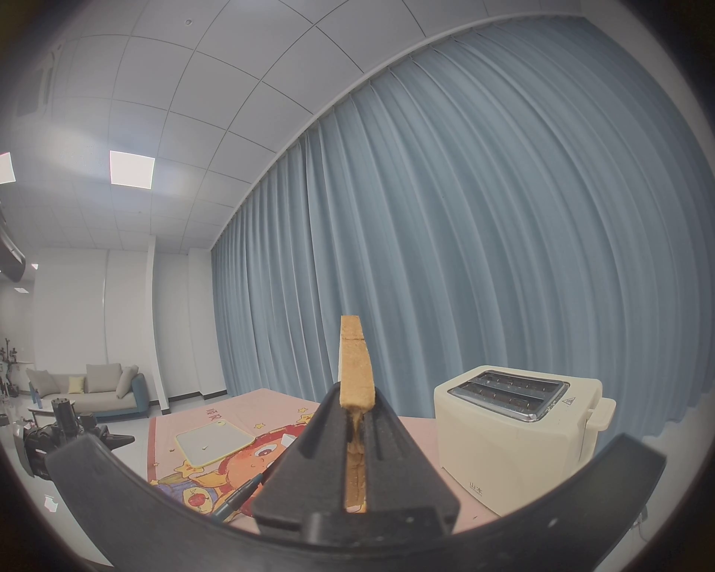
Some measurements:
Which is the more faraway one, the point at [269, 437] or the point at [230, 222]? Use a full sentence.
Of the pair the point at [269, 437] and the point at [230, 222], the one farther out is the point at [230, 222].

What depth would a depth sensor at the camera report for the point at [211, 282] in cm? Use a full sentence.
The depth of the point at [211, 282] is 331.3 cm.

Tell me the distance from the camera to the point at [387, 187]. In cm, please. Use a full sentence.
The camera's distance to the point at [387, 187] comes out to 104.9 cm.

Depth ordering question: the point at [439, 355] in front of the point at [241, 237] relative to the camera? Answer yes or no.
Yes

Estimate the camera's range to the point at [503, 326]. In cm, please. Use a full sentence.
The depth at the point at [503, 326] is 68.5 cm.

